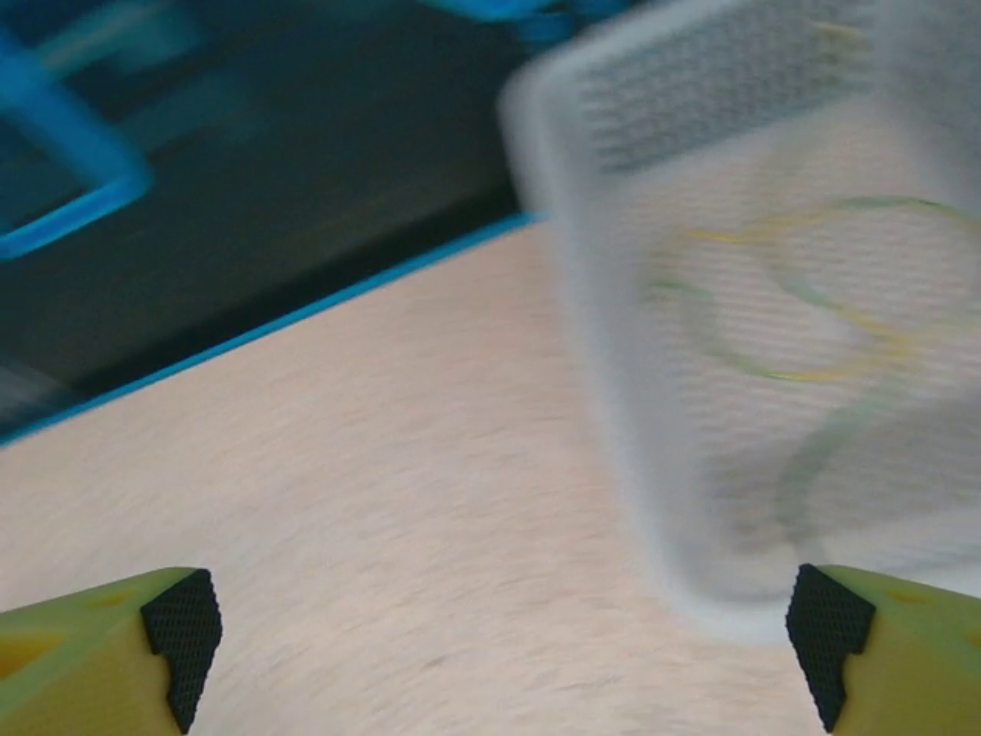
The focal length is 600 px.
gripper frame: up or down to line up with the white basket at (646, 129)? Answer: Up.
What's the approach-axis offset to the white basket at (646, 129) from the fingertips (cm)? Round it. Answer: 37 cm.
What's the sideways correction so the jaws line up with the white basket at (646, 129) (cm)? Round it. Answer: Right 10 cm.
